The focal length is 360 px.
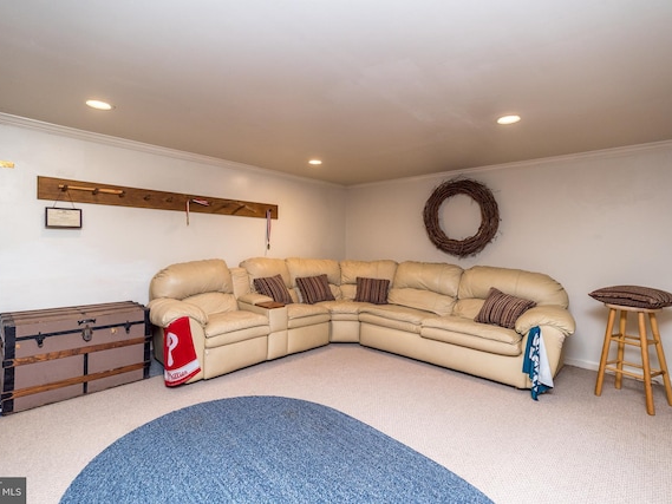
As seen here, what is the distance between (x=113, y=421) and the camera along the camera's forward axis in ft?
8.22

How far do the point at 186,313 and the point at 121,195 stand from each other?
4.93ft

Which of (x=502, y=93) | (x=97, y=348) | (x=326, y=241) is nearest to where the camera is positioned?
(x=502, y=93)

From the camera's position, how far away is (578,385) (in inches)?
138

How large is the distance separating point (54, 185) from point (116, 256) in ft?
2.76

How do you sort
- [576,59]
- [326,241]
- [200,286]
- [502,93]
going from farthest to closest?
[326,241]
[200,286]
[502,93]
[576,59]

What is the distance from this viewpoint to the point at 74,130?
3299 millimetres

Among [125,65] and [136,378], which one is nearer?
[125,65]

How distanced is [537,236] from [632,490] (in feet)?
9.59

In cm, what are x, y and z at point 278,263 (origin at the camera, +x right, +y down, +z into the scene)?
(-79, 16, 488)

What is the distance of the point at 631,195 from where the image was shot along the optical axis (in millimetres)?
3802

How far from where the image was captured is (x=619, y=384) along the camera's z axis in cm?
342

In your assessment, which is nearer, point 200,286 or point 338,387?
point 338,387

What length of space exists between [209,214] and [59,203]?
1.53 m

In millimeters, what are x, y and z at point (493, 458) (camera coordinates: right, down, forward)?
(950, 1256, 2238)

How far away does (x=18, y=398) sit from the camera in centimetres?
259

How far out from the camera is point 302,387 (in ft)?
10.6

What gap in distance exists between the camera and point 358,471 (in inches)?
81.0

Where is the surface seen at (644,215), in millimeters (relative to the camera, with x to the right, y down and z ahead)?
(3073, -365, 3740)

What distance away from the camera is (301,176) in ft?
18.0

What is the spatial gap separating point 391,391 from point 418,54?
8.53 ft

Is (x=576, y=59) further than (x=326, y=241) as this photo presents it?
No

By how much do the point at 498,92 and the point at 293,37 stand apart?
4.71ft
